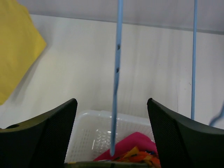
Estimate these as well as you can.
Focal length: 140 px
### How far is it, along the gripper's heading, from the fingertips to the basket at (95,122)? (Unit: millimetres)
The basket at (95,122): 76 mm.

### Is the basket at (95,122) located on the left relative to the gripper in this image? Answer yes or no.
Yes

